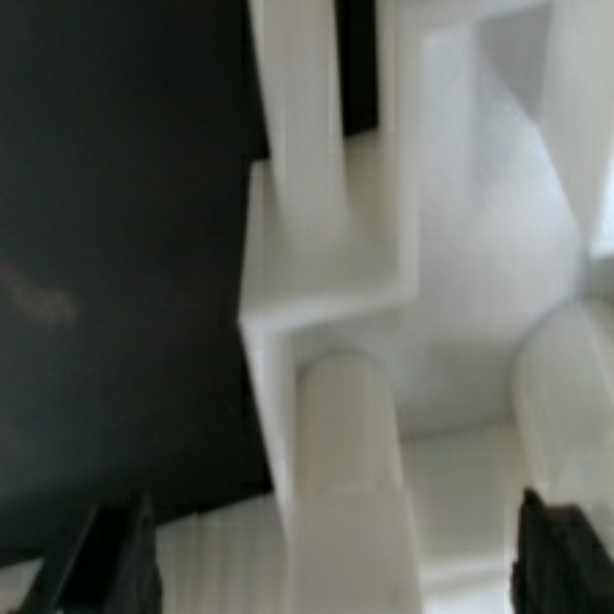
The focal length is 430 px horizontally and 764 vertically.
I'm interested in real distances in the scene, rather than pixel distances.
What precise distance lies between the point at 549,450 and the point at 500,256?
0.030 metres

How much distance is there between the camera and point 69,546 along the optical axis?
7.5 cm

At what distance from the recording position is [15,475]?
0.511 feet

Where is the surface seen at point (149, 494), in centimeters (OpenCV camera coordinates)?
(-6.0, 4.0, 16.1)

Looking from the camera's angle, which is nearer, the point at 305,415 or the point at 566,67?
the point at 566,67

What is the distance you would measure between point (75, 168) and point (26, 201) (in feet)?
0.050

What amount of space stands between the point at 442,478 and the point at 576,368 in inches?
1.65

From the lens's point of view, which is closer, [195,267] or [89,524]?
[89,524]

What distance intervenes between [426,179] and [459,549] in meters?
0.063

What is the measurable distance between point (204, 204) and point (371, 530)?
0.203 ft

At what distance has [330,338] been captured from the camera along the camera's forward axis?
0.125m

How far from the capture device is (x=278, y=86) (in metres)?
0.077

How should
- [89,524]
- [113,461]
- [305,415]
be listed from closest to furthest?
[89,524], [305,415], [113,461]

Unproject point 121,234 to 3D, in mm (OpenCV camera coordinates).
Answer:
(-49, -10, 113)

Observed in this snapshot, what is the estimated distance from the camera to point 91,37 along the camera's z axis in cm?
9.3

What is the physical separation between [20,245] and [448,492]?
127 mm

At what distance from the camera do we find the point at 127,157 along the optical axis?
104mm

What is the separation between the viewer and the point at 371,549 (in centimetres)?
10.3

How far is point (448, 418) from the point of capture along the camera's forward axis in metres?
0.140

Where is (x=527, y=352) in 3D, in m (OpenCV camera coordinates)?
(0.061, 0.008, 0.122)

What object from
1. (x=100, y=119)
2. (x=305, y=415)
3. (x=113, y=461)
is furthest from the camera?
(x=113, y=461)

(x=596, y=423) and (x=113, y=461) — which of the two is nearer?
(x=596, y=423)

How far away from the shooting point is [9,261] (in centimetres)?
11.7
